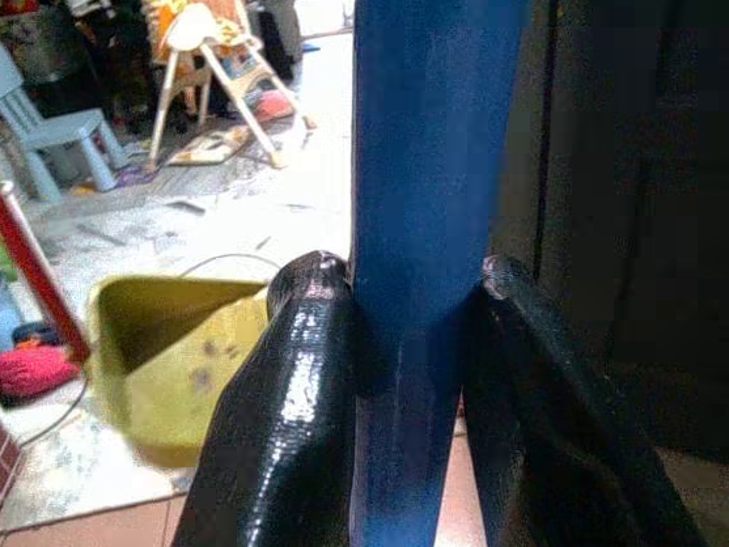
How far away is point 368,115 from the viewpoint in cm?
6.8

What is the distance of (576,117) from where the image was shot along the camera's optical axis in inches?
27.96

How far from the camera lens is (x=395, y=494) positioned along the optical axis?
4.20 inches

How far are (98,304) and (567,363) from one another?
2.237 feet

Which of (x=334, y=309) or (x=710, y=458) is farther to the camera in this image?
(x=710, y=458)

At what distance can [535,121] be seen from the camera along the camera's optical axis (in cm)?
74.8

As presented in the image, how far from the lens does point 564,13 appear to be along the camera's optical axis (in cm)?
64.8

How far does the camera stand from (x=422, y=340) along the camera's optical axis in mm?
83

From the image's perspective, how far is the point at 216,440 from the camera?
0.205 ft

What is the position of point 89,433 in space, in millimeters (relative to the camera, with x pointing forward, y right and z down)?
(1142, -585, 340)

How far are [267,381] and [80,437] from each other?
1.27 metres

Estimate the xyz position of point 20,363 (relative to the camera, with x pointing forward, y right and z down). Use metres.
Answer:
(1.230, -0.793, 0.206)

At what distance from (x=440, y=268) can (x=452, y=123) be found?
0.069 ft

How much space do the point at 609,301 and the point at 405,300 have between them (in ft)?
2.79

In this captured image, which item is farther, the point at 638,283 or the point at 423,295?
the point at 638,283

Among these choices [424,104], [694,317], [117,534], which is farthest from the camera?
[117,534]

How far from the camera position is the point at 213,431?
6.4 cm

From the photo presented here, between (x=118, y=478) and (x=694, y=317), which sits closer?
(x=694, y=317)

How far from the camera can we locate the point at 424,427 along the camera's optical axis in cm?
9.5

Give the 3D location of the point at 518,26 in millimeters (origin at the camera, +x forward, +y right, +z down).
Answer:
(66, 20, -32)

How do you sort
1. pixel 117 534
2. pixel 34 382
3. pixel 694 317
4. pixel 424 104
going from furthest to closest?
pixel 34 382
pixel 117 534
pixel 694 317
pixel 424 104

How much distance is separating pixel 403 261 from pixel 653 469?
0.04m
